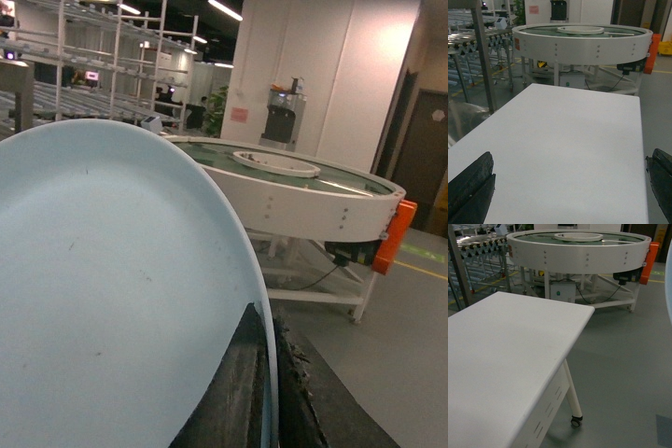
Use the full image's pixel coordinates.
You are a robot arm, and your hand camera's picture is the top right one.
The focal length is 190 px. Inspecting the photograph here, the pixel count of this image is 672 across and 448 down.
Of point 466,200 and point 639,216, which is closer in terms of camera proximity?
point 466,200

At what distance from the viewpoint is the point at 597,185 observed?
39.3 cm

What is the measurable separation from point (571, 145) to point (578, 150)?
0.097 feet

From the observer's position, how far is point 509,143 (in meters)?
0.515

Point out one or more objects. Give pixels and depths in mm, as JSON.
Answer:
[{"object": "white table", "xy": [565, 125], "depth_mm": 599}]

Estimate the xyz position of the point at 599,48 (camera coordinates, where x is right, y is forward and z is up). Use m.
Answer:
(0.352, 1.710, 0.568)

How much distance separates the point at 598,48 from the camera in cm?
171.0

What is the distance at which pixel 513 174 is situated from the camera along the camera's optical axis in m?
0.417

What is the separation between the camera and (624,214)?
0.337 metres

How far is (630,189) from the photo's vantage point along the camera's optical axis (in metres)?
0.385

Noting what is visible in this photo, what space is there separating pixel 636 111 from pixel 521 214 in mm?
525

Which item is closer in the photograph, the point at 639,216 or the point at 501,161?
the point at 639,216

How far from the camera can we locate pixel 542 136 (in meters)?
0.546

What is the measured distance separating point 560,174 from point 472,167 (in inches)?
14.15

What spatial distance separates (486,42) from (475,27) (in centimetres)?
8.8

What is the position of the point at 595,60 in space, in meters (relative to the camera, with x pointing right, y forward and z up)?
(0.325, 1.743, 0.468)

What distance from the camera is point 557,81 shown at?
73.85 inches

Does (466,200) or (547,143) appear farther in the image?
(547,143)
